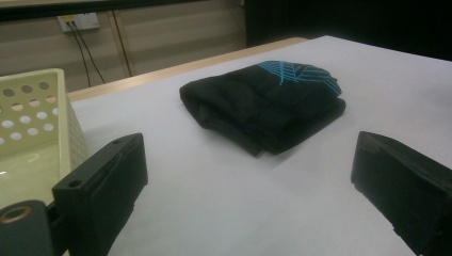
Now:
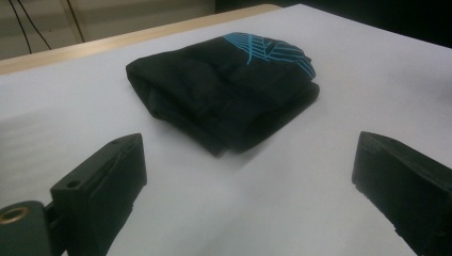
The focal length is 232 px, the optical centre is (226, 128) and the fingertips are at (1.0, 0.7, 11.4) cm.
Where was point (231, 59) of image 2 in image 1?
[266, 81]
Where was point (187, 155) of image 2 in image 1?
[230, 155]
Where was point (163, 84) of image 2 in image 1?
[211, 100]
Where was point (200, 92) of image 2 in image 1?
[242, 105]
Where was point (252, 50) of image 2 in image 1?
[283, 74]
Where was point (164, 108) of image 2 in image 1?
[213, 117]
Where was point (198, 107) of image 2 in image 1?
[241, 115]
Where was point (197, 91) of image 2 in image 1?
[239, 104]
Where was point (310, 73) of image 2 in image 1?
[336, 90]
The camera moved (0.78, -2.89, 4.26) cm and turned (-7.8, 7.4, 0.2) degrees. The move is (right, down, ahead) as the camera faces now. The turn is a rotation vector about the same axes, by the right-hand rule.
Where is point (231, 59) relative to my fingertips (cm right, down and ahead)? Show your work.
In image 1: (266, 81)
Lens distortion: small
Without the rotation = (266, 81) rotated by (7.8, -7.4, -0.2) degrees = (236, 48)
Disparity in y = 48 − 59 = -11 px
Pixels from centre = 48 − 128 = -80 px
Depth = (focal length × move down − pixels from centre × move ahead) / disparity = (232 × (-2.89) − (-80) × 4.26) / (-11) = (-670.48 − (-340.8)) / (-11) = -329.68 / (-11) = 30.0 cm
Right of the camera = (x − centre x) × depth / focal length = (231 − 226) × 30.0 / 232 = 0.6 cm
Down from the camera = (y − centre y) × depth / focal length = (59 − 128) × 30.0 / 232 = -8.9 cm
From the fingertips = (right, down, depth) − fingertips = (0.6, -8.9, 30.0) − (1.0, 0.7, 11.4) = (-0.4, -9.6, 18.6) cm
Would closing now pinch that exact spot? no
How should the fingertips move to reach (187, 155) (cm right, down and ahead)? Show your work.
In image 1: (230, 155)
Lens distortion: small
Without the rotation = (230, 155) rotated by (7.8, -7.4, -0.2) degrees = (200, 123)
Disparity in y = 123 − 155 = -32 px
Pixels from centre = 123 − 128 = -5 px
Depth = (focal length × move down − pixels from centre × move ahead) / disparity = (232 × (-2.89) − (-5) × 4.26) / (-32) = (-670.48 − (-21.3)) / (-32) = -649.18 / (-32) = 20.3 cm
Right of the camera = (x − centre x) × depth / focal length = (187 − 226) × 20.3 / 232 = -3.4 cm
Down from the camera = (y − centre y) × depth / focal length = (155 − 128) × 20.3 / 232 = 2.4 cm
From the fingertips = (right, down, depth) − fingertips = (-3.4, 2.4, 20.3) − (1.0, 0.7, 11.4) = (-4.4, 1.7, 8.9) cm
Would closing now pinch that exact spot? no
